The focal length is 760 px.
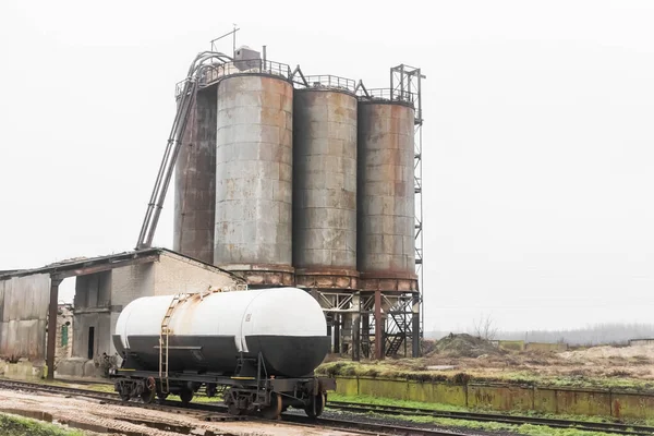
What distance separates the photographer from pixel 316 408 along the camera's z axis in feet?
65.6

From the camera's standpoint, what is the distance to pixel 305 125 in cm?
4706

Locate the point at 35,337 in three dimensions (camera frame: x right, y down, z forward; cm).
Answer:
(-1433, 587, 3744)

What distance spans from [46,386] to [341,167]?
22.6m

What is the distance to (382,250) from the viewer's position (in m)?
48.6

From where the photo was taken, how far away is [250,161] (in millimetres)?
43250

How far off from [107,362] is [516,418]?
48.0ft

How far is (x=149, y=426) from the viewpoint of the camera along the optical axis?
17.5 meters

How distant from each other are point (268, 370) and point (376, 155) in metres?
31.7

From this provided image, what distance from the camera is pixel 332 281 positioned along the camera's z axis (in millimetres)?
45281

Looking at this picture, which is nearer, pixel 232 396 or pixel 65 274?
pixel 232 396

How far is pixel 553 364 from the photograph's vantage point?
40719 millimetres

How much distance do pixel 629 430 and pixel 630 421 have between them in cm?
215

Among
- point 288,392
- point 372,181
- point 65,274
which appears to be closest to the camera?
point 288,392

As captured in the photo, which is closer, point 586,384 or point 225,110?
point 586,384

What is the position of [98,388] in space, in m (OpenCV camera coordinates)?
(-9.12, 6.81, 30.42)

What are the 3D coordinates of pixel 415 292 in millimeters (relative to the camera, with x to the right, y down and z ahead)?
(5816, 4888, 49875)

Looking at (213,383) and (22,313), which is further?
(22,313)

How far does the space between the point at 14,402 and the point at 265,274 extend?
68.2ft

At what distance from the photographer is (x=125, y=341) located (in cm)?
2391

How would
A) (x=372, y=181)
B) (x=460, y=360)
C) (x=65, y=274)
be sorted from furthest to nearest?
1. (x=372, y=181)
2. (x=460, y=360)
3. (x=65, y=274)

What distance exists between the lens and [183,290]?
3512cm

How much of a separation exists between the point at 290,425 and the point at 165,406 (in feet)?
18.5
